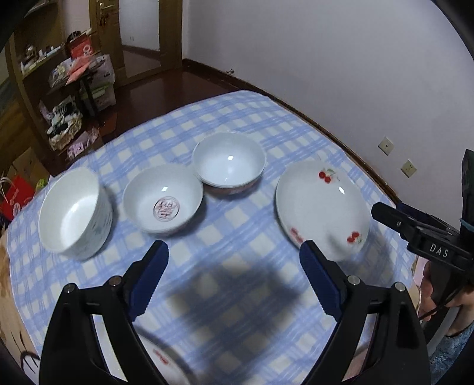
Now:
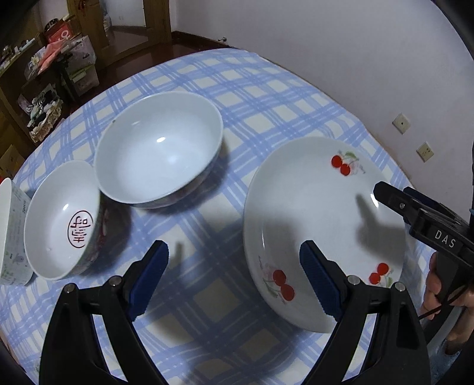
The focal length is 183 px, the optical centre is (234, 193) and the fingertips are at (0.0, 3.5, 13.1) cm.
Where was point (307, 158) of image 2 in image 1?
[305, 173]
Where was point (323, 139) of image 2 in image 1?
[314, 161]
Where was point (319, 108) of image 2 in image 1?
[312, 142]
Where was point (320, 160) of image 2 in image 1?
[312, 174]
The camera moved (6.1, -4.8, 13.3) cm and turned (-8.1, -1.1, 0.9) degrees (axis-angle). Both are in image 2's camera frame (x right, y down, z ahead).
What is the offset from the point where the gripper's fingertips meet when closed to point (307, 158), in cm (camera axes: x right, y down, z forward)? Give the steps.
In image 1: (305, 173)
Lens distortion: small
With the camera's turn undone = (305, 173) rotated by (8.1, 1.1, -0.9) degrees = (310, 145)
Parallax in y = 145 - 158 = -13 px
Pixels from centre = 145 - 193 = -48 px
Depth = (focal length * move down - pixels from centre * move ahead) / parallax = (183 * (-4.8) - (-48) * 13.3) / (-13) = (-878.4 - (-638.4)) / (-13) = -240 / (-13) = 18.5 cm
Right of the camera ≈ 8.0 cm
Down from the camera ≈ -3.7 cm
Offset = (right, down, depth) - fingertips = (8.0, -3.7, 18.5) - (0.0, 3.5, 13.1) = (8.0, -7.2, 5.4) cm
Between the fingers? no
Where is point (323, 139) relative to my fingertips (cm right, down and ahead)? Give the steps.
In image 1: (314, 161)
Lens distortion: too large to triangulate
Depth by eye ≈ 17.4 cm
Right of the camera ≈ 9.5 cm
Down from the camera ≈ -5.8 cm
Offset = (right, down, depth) - fingertips = (9.5, -5.8, 17.4) - (0.0, 3.5, 13.1) = (9.5, -9.3, 4.3) cm
Between the fingers? no
